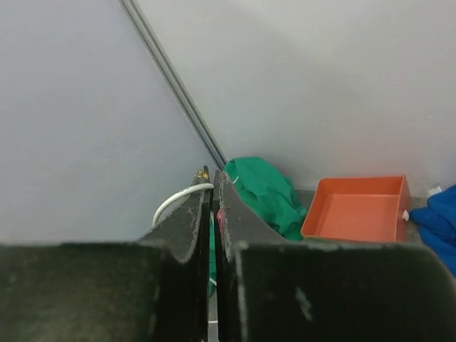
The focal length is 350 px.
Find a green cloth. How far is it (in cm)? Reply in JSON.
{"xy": [269, 193], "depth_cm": 81.8}
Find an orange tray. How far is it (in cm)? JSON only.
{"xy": [363, 209], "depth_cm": 80.6}
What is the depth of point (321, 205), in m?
0.847
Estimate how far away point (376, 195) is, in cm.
81.9
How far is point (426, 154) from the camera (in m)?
0.727
